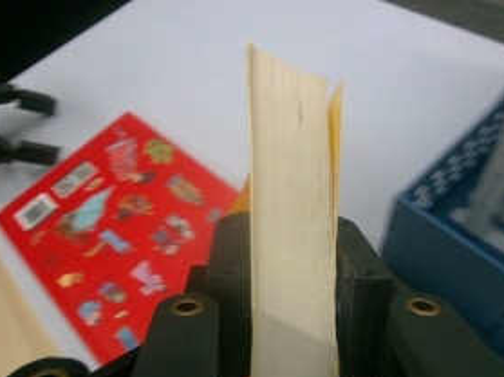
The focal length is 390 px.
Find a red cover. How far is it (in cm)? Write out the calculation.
Position in the image: (109, 226)
Edges: (49, 294), (205, 168)
Size in pixels = √((205 − 49)² + (294 − 168)²) = 201 px
Real size ≈ 17.4 cm
Distance from the camera = focal length × real size / size in pixels = 390 × 17.4 / 201 = 33.8 cm
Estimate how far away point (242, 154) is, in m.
0.38
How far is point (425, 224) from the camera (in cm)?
22.3
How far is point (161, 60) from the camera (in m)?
0.48
